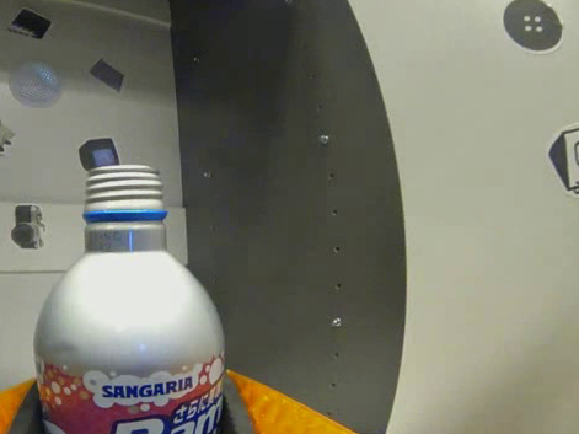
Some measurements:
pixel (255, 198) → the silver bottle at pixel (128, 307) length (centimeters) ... 27.5
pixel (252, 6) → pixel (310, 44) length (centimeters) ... 10.4
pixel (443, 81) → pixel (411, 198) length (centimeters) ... 8.8
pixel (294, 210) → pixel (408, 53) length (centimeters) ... 17.0
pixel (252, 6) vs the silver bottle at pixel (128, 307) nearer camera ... silver bottle at pixel (128, 307)
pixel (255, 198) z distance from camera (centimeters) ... 36.5
